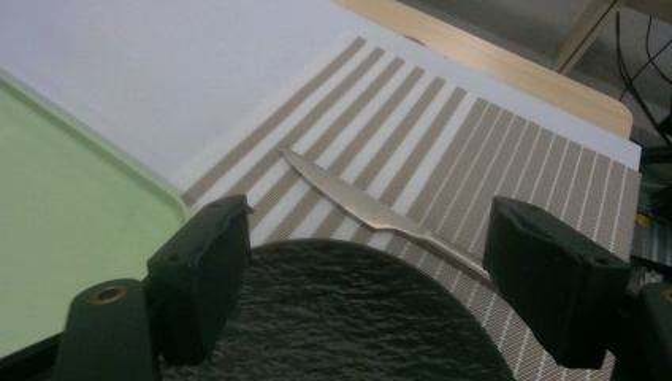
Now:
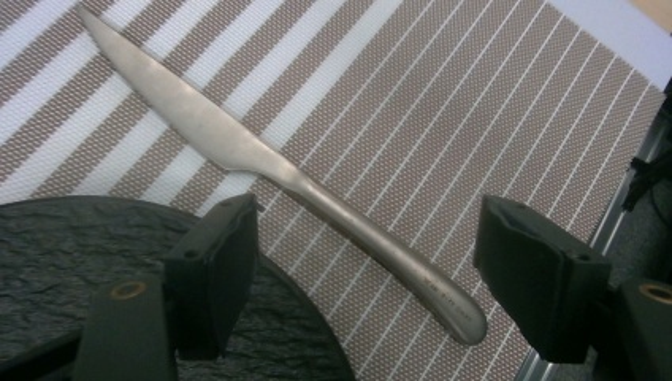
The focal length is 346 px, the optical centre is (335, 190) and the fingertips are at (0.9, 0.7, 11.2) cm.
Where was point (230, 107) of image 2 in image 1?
[370, 192]
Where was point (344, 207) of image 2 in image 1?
[452, 248]
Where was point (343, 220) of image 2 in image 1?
[454, 255]
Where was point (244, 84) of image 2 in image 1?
[377, 179]
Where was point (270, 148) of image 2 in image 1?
[399, 213]
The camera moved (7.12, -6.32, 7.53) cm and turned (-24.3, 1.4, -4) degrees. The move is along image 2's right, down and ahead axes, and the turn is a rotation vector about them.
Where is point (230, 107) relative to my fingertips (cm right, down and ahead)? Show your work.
Match in image 1: (370, 192)
Lens distortion: small
With the camera's turn undone = (370, 192) rotated by (24.3, -1.4, 4) degrees = (369, 39)
Disparity in x = 369 - 230 = 139 px
Pixels from centre = 369 - 335 = 34 px
Depth = (focal length · move right - pixels from centre · move ahead) / disparity = (346 · 7.12 - 34 · 7.53) / 139 = (2463.52 - 256.02) / 139 = 2207.5 / 139 = 15.9 cm
Right of the camera = (x - centre x) · depth / focal length = (230 - 335) · 15.9 / 346 = -4.8 cm
Down from the camera = (y - centre y) · depth / focal length = (107 - 190) · 15.9 / 346 = -3.8 cm
From the fingertips = (right, down, depth) - fingertips = (-4.8, -3.8, 15.9) - (0.9, 0.7, 11.2) = (-5.7, -4.5, 4.7) cm
Between the fingers? no
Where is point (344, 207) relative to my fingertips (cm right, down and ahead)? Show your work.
Match in image 1: (452, 248)
Lens distortion: small
With the camera's turn undone = (452, 248) rotated by (24.3, -1.4, 4) degrees = (445, 107)
Disparity in x = 445 - 344 = 101 px
Pixels from centre = 445 - 335 = 110 px
Depth = (focal length · move right - pixels from centre · move ahead) / disparity = (346 · 7.12 - 110 · 7.53) / 101 = (2463.52 - 828.3) / 101 = 1635.22 / 101 = 16.2 cm
Right of the camera = (x - centre x) · depth / focal length = (344 - 335) · 16.2 / 346 = 0.4 cm
Down from the camera = (y - centre y) · depth / focal length = (207 - 190) · 16.2 / 346 = 0.8 cm
From the fingertips = (right, down, depth) - fingertips = (0.4, 0.8, 16.2) - (0.9, 0.7, 11.2) = (-0.5, 0.1, 5.0) cm
Between the fingers? no
